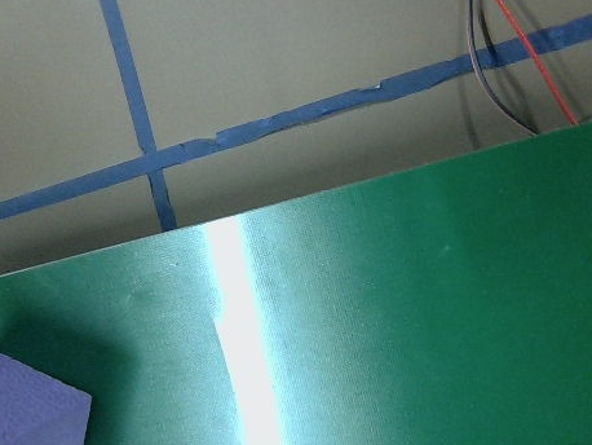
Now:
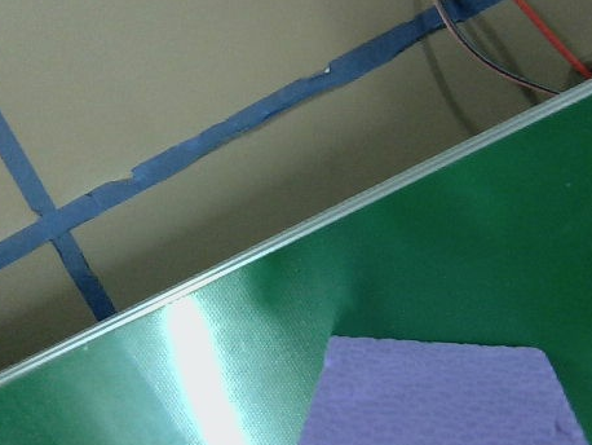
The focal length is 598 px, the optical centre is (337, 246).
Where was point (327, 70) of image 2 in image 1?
[378, 86]
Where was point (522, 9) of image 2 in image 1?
[539, 69]
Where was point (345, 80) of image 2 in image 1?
[390, 97]
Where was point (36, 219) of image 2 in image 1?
[141, 155]
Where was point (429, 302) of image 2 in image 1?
[388, 270]
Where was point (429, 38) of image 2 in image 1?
[464, 77]
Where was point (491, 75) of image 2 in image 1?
[508, 117]
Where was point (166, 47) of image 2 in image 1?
[262, 45]
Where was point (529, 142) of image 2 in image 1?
[485, 165]
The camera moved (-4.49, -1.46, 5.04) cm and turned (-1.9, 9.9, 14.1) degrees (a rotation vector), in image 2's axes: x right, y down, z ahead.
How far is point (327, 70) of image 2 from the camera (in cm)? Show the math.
Match in image 1: (378, 86)
Lens distortion: small
Corrected for the turn = (378, 86) rotated by (1.9, -9.9, -14.1) degrees = (232, 71)
Disparity in x = 232 - 327 = -95 px
Pixels from centre = 232 - 337 = -105 px
Depth = (focal length * move right - pixels from centre * move ahead) / disparity = (598 * (-4.49) - (-105) * 5.04) / (-95) = (-2685.02 - (-529.2)) / (-95) = -2155.82 / (-95) = 22.7 cm
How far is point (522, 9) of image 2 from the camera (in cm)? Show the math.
Match in image 1: (539, 69)
Lens distortion: small
Corrected for the turn = (539, 69) rotated by (1.9, -9.9, -14.1) degrees = (382, 24)
Disparity in x = 382 - 522 = -140 px
Pixels from centre = 382 - 337 = 45 px
Depth = (focal length * move right - pixels from centre * move ahead) / disparity = (598 * (-4.49) - 45 * 5.04) / (-140) = (-2685.02 - 226.8) / (-140) = -2911.82 / (-140) = 20.8 cm
